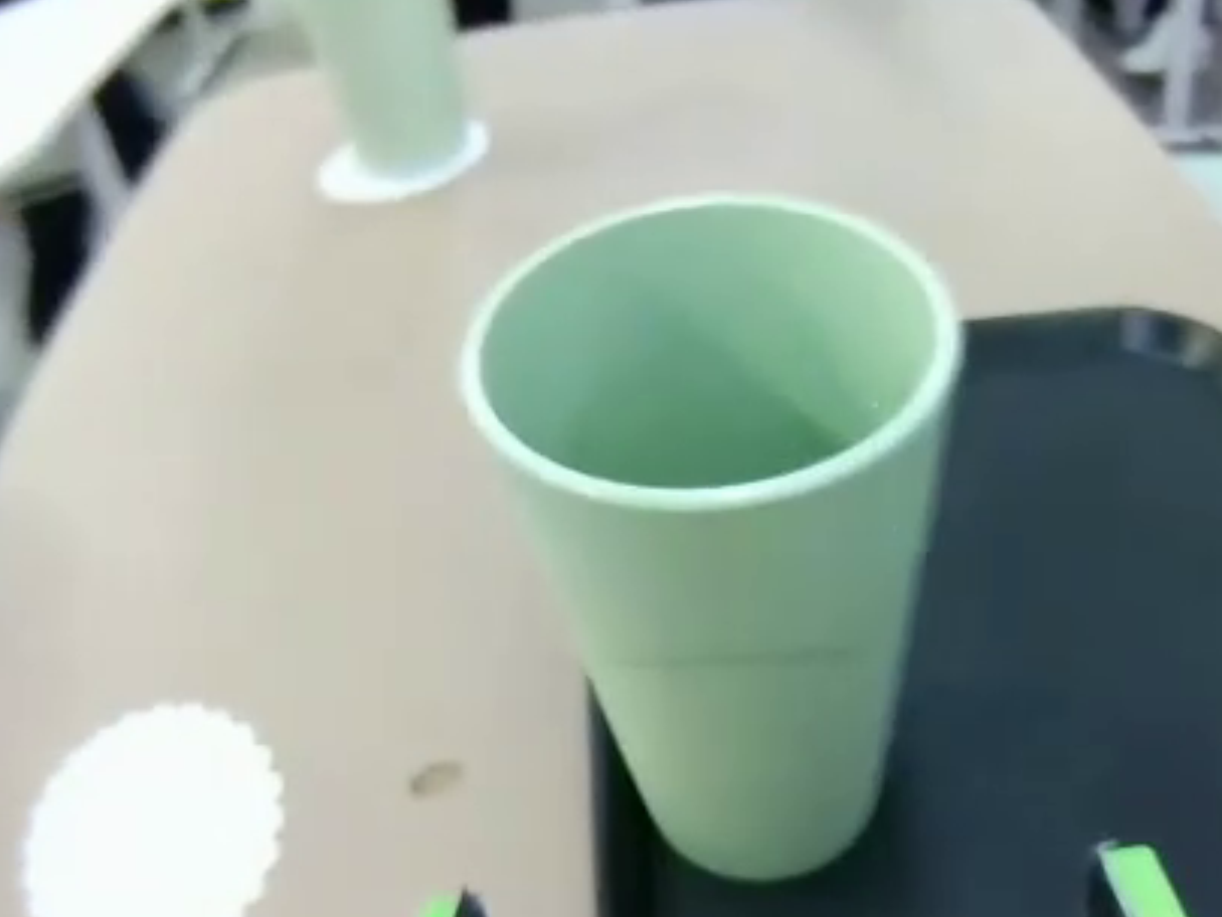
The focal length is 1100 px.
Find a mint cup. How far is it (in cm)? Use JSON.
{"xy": [710, 384], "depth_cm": 24.4}
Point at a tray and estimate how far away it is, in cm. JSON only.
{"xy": [1172, 656], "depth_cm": 32.2}
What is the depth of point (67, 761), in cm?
32.5
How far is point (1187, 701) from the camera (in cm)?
31.1
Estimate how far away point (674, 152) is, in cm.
55.8
